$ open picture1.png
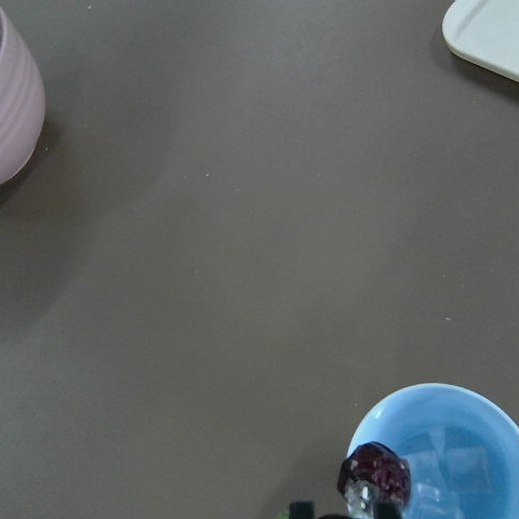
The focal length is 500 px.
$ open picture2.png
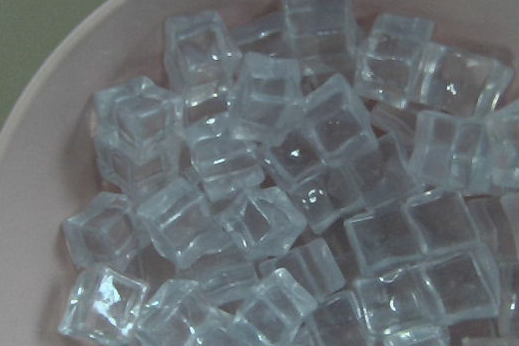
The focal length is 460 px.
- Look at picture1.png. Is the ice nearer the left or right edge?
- right
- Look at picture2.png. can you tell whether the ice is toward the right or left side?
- left
